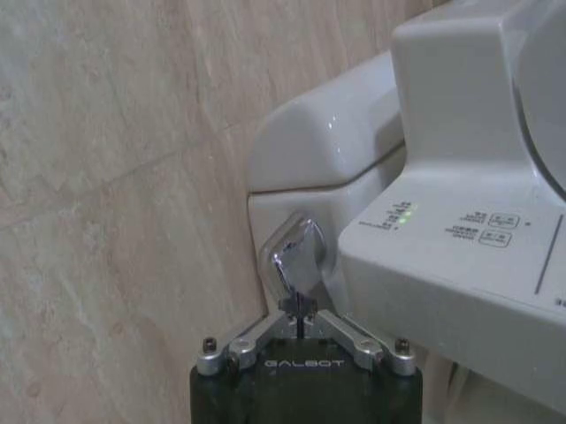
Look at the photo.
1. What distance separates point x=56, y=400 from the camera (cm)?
Point x=56, y=400 sits about 28.1 centimetres away.
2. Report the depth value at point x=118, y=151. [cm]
About 31.8 centimetres.
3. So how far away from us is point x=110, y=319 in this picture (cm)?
Roughly 31.1 centimetres from the viewpoint.
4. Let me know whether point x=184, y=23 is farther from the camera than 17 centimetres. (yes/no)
Yes.
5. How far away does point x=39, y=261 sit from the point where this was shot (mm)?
It's roughly 276 millimetres from the lens.
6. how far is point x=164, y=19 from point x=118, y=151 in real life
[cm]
The distance is about 13.7 centimetres.
